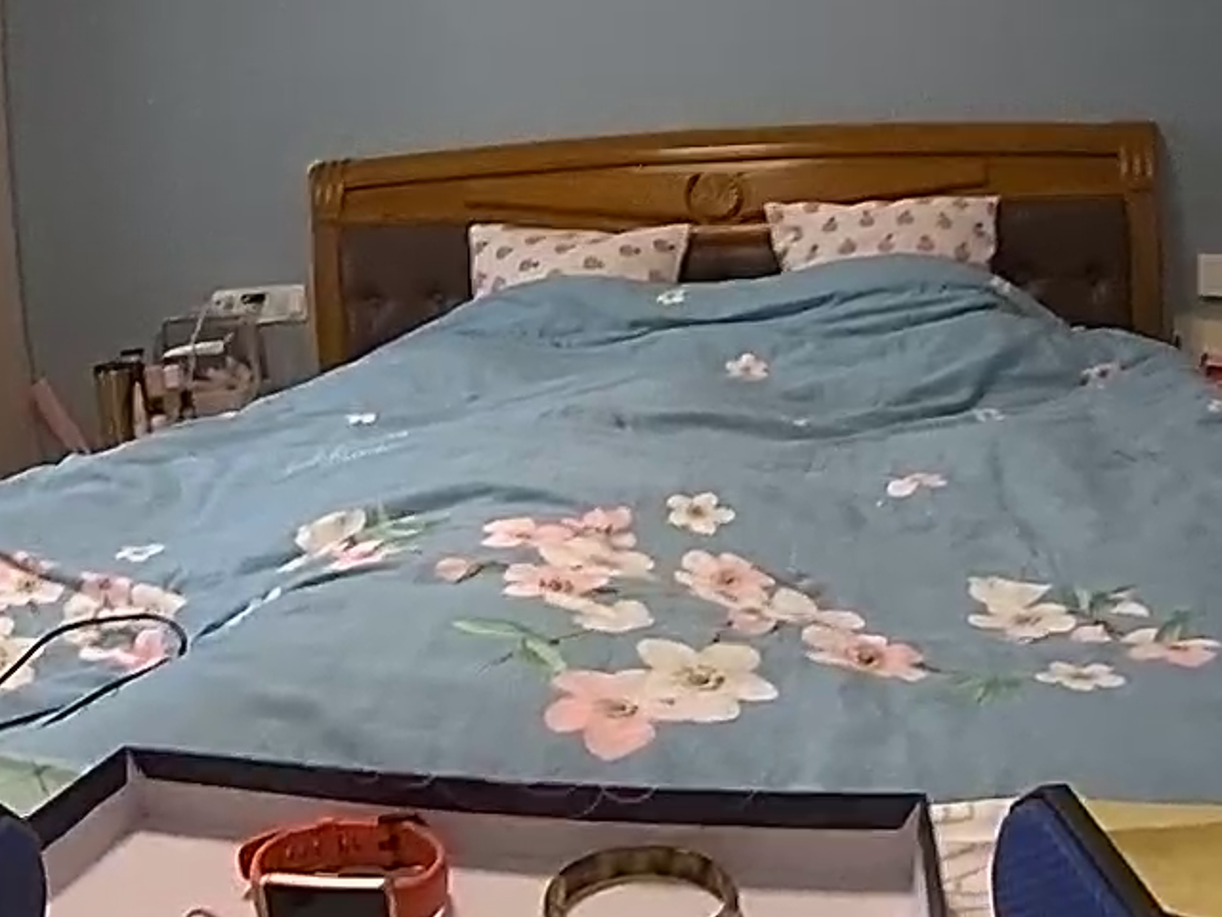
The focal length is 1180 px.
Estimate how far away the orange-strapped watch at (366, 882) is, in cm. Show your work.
Physical size ≈ 6.2 cm
Endpoints: (251, 886), (450, 880)
Size in pixels = √((450 − 251)² + (886 − 880)²) = 199 px
Depth = focal length × physical size / size in pixels = 1180 × 6.2 / 199 = 36.8 cm
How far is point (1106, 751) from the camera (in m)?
0.564
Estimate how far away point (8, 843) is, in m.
0.100
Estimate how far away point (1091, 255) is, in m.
2.030
